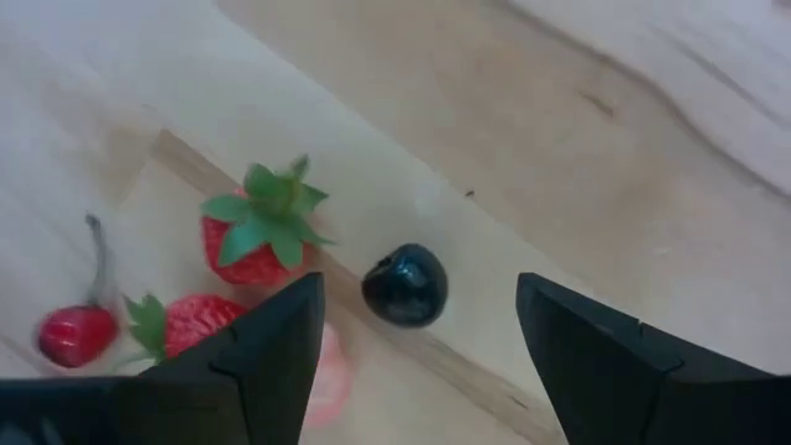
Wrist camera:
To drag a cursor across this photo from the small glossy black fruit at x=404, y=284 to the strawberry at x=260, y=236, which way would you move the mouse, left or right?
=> Left
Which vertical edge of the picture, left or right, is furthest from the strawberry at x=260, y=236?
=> Right
